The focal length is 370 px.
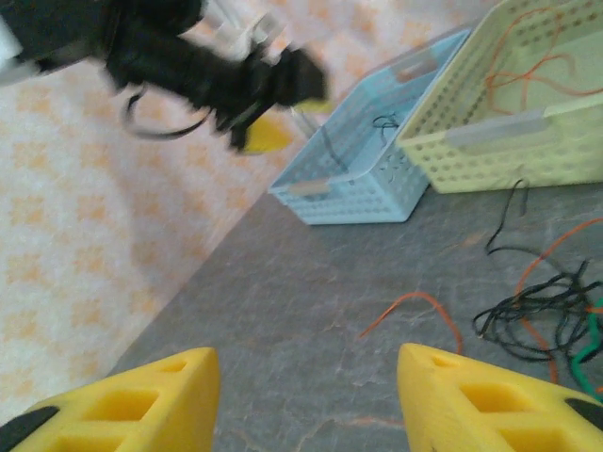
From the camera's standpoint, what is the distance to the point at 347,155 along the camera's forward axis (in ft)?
2.01

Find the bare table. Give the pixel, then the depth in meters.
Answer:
[284,273], 0.506 meters

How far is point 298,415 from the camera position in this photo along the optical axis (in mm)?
312

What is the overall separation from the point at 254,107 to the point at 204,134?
1.478 ft

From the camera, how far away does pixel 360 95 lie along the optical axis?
2.077ft

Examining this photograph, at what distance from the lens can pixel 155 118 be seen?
0.72m

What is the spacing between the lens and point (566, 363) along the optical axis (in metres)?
0.21

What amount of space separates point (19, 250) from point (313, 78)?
0.57 meters

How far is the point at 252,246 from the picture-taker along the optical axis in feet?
2.10

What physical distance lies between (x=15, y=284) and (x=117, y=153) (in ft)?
0.91

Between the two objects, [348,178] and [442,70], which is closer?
[348,178]

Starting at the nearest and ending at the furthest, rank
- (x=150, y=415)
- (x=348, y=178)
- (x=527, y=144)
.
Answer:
1. (x=150, y=415)
2. (x=527, y=144)
3. (x=348, y=178)

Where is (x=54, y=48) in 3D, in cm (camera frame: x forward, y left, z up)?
(27.7, 19.1, 13.3)

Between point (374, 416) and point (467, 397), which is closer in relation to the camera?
point (467, 397)

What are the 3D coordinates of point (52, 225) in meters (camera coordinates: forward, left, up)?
(0.627, 0.435, -0.004)

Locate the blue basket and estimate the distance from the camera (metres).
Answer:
(349,188), 0.408 metres

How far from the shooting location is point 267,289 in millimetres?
502

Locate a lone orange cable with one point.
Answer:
(416,294)

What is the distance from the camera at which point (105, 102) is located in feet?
2.21

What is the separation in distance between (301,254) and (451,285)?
241 mm
